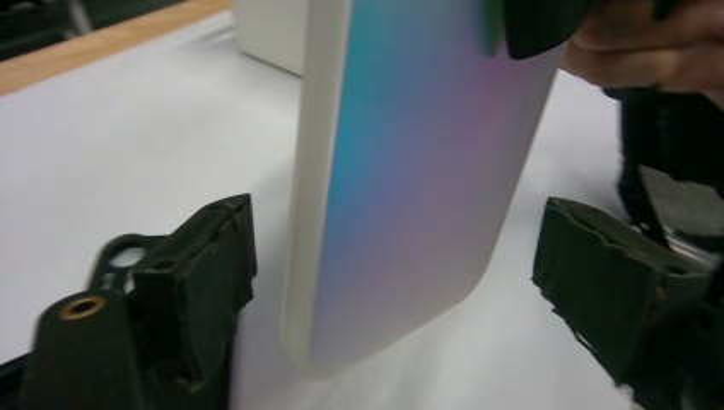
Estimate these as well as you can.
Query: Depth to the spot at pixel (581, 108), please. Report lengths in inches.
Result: Looks like 16.2 inches.
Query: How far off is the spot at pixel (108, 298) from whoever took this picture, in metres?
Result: About 0.065 metres.
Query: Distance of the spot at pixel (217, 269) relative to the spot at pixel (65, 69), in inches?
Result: Roughly 17.1 inches in a straight line.
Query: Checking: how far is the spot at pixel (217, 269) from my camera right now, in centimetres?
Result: Looks like 7.6 centimetres.
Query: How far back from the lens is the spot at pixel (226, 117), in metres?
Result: 0.325 metres, roughly.
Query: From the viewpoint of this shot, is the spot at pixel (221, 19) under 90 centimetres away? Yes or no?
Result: Yes.
